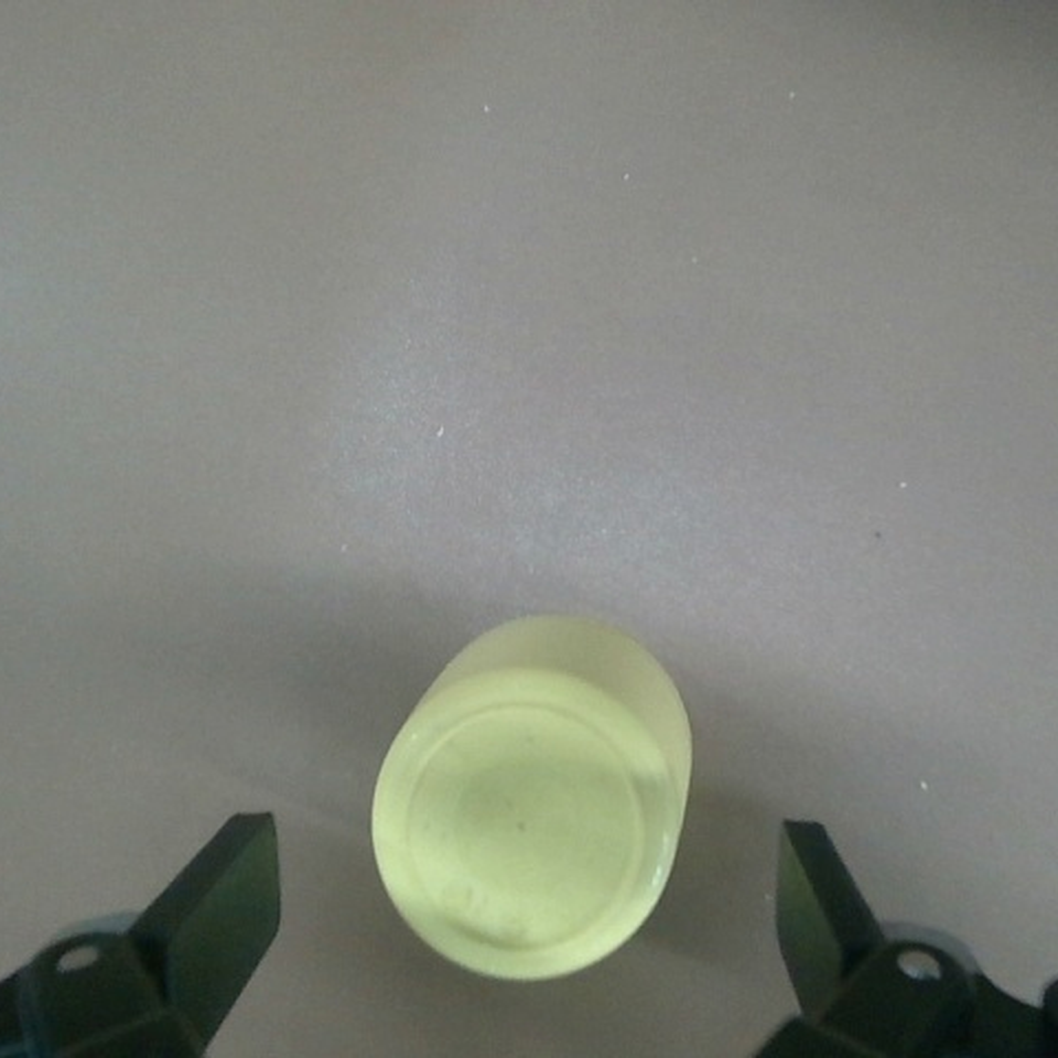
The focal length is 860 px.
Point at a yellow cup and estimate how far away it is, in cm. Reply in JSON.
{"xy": [536, 827], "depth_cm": 14.8}
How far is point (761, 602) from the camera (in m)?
0.235
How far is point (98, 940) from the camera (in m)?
0.109
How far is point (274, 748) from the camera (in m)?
0.234
